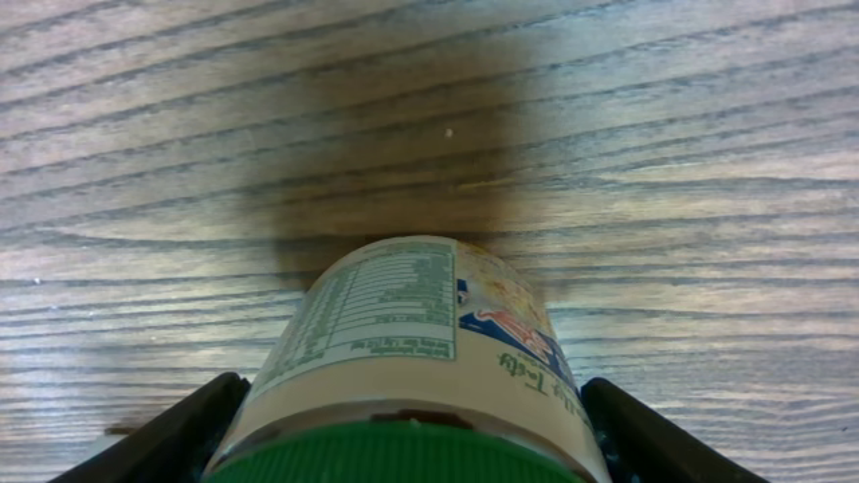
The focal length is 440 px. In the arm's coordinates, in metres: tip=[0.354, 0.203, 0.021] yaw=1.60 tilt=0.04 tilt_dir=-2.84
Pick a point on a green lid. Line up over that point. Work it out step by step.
Green lid: pixel (397, 451)
Spot straight below the gripper: (426, 327)
Error right in the picture ≈ -0.002 m
Error up in the picture ≈ 0.022 m, after correcting for the viewing angle (in raw pixels, the point is below the landing spot)
Picture right, in the arm's axes = (cos(yaw), sin(yaw)) = (cos(1.60), sin(1.60)) = (-0.029, 1.000)
Picture up, in the arm's axes = (-sin(yaw), cos(yaw)) = (-1.000, -0.029)
Move = error right × picture right + error up × picture up = -0.002 × (-0.029, 1.000) + 0.022 × (-1.000, -0.029) = (-0.022, -0.003) m
Goal = tip + move = (0.354, 0.203) + (-0.022, -0.003) = (0.332, 0.200) m
Length of the move = √((-0.022)² + (-0.003)²) = 0.022 m
Lined up to begin with (within 0.02 m)? 0.022 ≥ 0.02, so no
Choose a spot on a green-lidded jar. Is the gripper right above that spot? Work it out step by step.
Green-lidded jar: pixel (412, 389)
Spot straight below the gripper: (426, 327)
Error right in the picture ≈ -0.001 m
Error up in the picture ≈ 0.025 m, after correcting for the viewing angle (in raw pixels, the point is below the landing spot)
Picture right, in the arm's axes = (cos(yaw), sin(yaw)) = (cos(1.60), sin(1.60)) = (-0.029, 1.000)
Picture up, in the arm's axes = (-sin(yaw), cos(yaw)) = (-1.000, -0.029)
Move = error right × picture right + error up × picture up = -0.001 × (-0.029, 1.000) + 0.025 × (-1.000, -0.029) = (-0.025, -0.002) m
Goal = tip + move = (0.354, 0.203) + (-0.025, -0.002) = (0.329, 0.201) m
Length of the move = √((-0.025)² + (-0.002)²) = 0.025 m
Lined up (within 0.02 m)? 0.025 ≥ 0.02, so no
